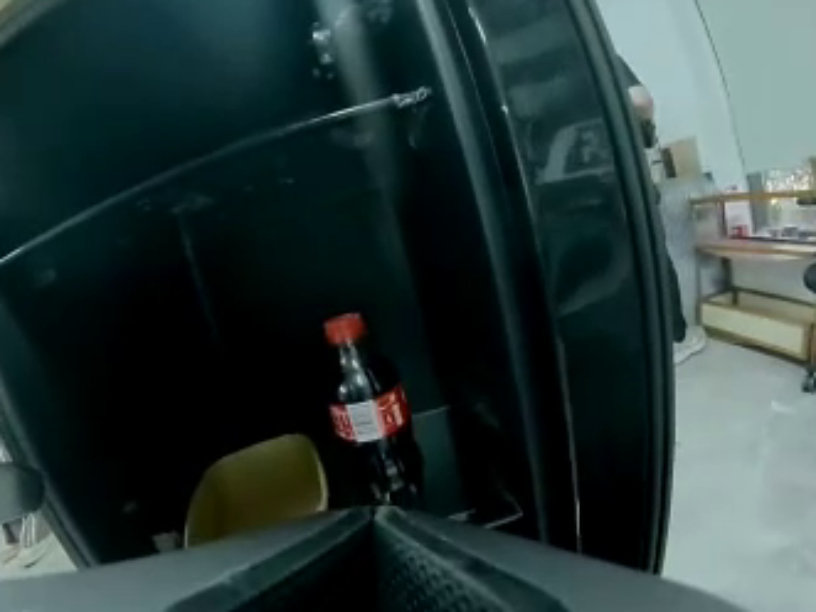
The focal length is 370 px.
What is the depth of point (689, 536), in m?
0.612
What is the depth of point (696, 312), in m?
1.406
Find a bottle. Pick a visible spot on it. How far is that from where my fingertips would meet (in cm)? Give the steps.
Where the fingertips would meet: at (358, 512), depth ≈ 10.7 cm
Bottle: at (368, 405), depth ≈ 27.3 cm
Ahead = object depth - fingertip depth = 27.3 - 10.7 = 16.6 cm
Right of the fingertips ≈ -0.2 cm
Down from the fingertips ≈ -0.2 cm
Total distance = √(ahead² + right² + down²) = √(16.6² + (-0.2)² + (-0.2)²) = 16.6 cm
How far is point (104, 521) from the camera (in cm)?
23.1
